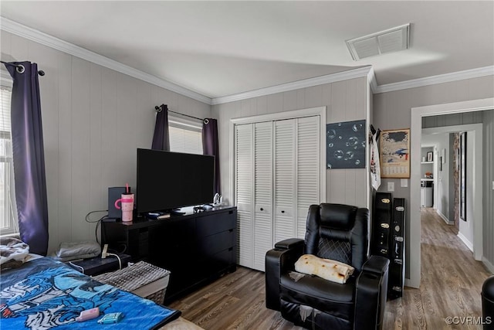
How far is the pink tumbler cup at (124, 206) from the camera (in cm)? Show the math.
Endpoints: (124, 193), (124, 222)
Actual size ~ 28.2 cm
Size in pixels = 222 - 193 = 29 px
Focal length ~ 250 px
Distance from the camera = focal length * actual size / size in pixels = 250 * 28.2 / 29 = 243.1 cm
